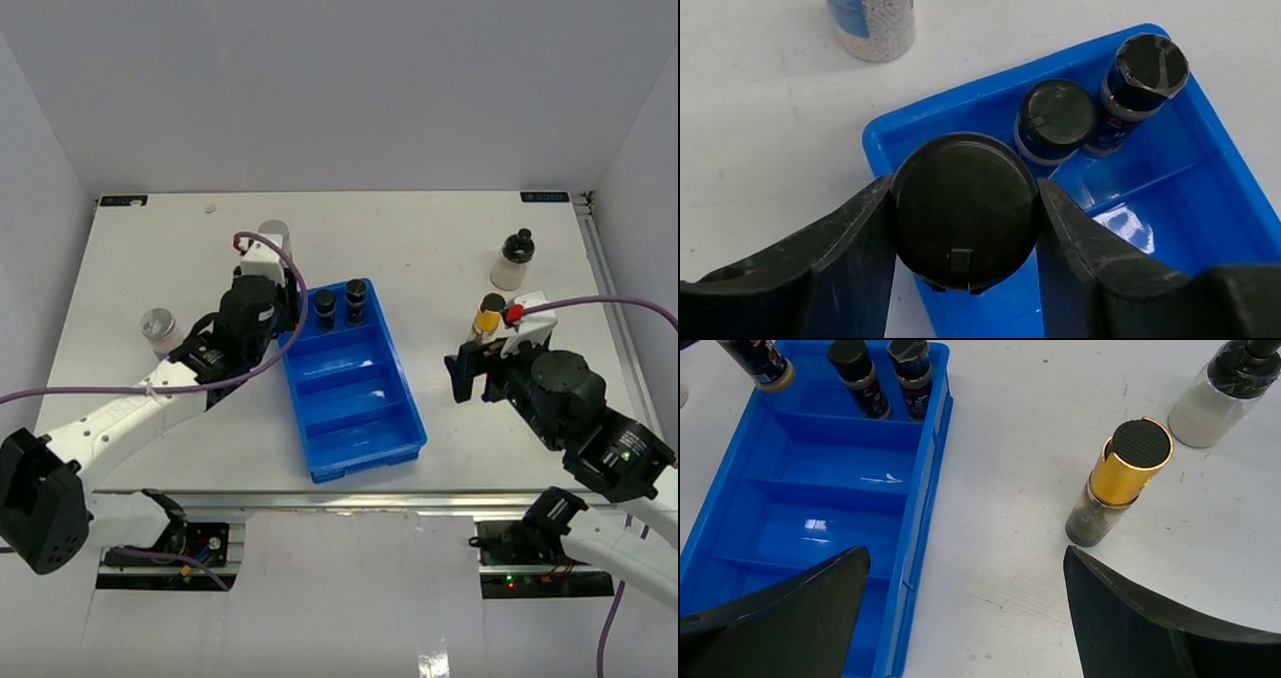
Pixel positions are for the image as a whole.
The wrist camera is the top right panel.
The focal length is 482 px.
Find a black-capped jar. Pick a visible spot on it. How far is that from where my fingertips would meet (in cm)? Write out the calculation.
Where the fingertips would meet: pixel (967, 189), depth ≈ 14.9 cm
Black-capped jar: pixel (963, 210), depth ≈ 12.6 cm
Forward = object depth − fingertip depth = 12.6 − 14.9 = -2.3 cm
Right of the fingertips ≈ 0.0 cm
Down from the fingertips ≈ 0.3 cm
Distance = √(forward² + right² + down²) = √((-2.3)² + 0.0² + 0.3²) = 2.3 cm
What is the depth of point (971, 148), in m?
0.130
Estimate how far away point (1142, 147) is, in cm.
35.4
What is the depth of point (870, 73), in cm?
36.5
